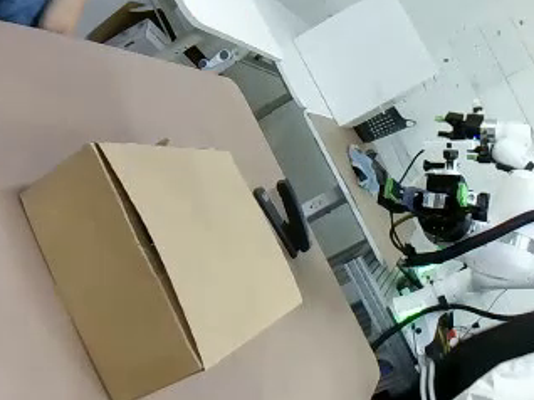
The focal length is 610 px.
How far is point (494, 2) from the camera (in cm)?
311.7
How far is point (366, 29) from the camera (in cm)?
220.7
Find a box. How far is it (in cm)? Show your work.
Location: (167, 261)
Opposite edges: (108, 143), (216, 365)
Size in the image = √((216 - 108)² + (365 - 143)²) = 247 px
Physical size ≈ 18.4 cm
Distance = focal length · physical size / size in the image = 610 · 18.4 / 247 = 45.4 cm
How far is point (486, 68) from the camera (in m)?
3.20
